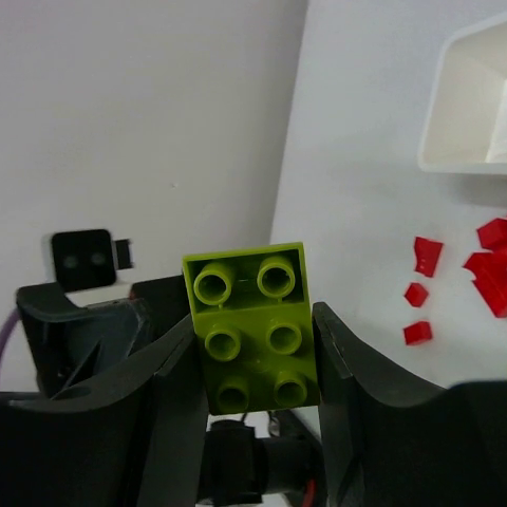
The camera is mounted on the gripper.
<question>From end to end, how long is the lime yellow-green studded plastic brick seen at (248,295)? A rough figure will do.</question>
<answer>2 in.</answer>
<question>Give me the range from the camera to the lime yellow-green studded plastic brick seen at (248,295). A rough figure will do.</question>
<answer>5 in.</answer>
